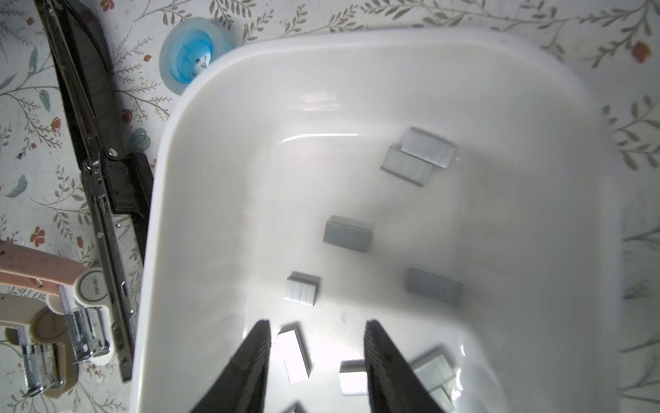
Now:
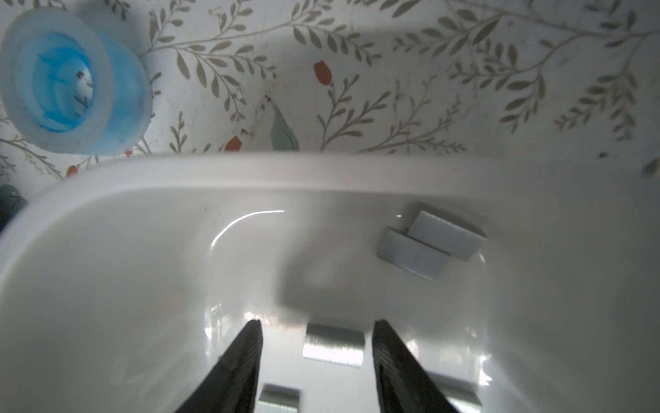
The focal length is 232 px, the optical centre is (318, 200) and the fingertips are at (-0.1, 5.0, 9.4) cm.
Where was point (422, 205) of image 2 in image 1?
[411, 127]
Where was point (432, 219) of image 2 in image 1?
[417, 135]
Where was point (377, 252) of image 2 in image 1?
[381, 166]
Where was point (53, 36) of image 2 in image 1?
[194, 32]
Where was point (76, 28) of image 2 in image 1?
[208, 27]
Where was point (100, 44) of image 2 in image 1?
[220, 34]
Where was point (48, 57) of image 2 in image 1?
[187, 46]
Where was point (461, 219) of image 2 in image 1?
[439, 136]
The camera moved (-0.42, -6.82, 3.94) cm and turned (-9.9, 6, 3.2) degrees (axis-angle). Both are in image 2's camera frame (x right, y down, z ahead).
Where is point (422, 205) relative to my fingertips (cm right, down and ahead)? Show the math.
Match in image 1: (411, 127)
Lens distortion: small
Corrected for the turn = (411, 127) rotated by (9.9, -6, -3.2) degrees = (384, 79)
Disparity in y = 79 - 205 = -126 px
Pixels from centre = 79 - 200 = -121 px
Depth = (focal length * move down - pixels from centre * move ahead) / disparity = (232 * (-6.82) - (-121) * 3.94) / (-126) = (-1582.24 - (-476.74)) / (-126) = -1105.5 / (-126) = 8.8 cm
Right of the camera = (x - centre x) * depth / focal length = (422 - 318) * 8.8 / 232 = 3.9 cm
Down from the camera = (y - centre y) * depth / focal length = (205 - 200) * 8.8 / 232 = 0.2 cm
From the fingertips = (right, down, depth) - fingertips = (3.9, 0.2, 8.8) - (-0.1, 5.0, 9.4) = (4.0, -4.8, -0.6) cm
Is that point where the fingertips would close? no
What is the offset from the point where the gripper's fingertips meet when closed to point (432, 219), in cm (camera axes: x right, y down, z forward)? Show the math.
Match in image 1: (417, 135)
Lens distortion: small
Corrected for the turn = (417, 135) rotated by (9.9, -6, -3.2) degrees = (390, 88)
Disparity in y = 88 - 219 = -131 px
Pixels from centre = 88 - 200 = -112 px
Depth = (focal length * move down - pixels from centre * move ahead) / disparity = (232 * (-6.82) - (-112) * 3.94) / (-131) = (-1582.24 - (-441.28)) / (-131) = -1140.96 / (-131) = 8.7 cm
Right of the camera = (x - centre x) * depth / focal length = (432 - 318) * 8.7 / 232 = 4.3 cm
Down from the camera = (y - centre y) * depth / focal length = (219 - 200) * 8.7 / 232 = 0.7 cm
From the fingertips = (right, down, depth) - fingertips = (4.3, 0.7, 8.7) - (-0.1, 5.0, 9.4) = (4.4, -4.3, -0.7) cm
Is that point where the fingertips would close? no
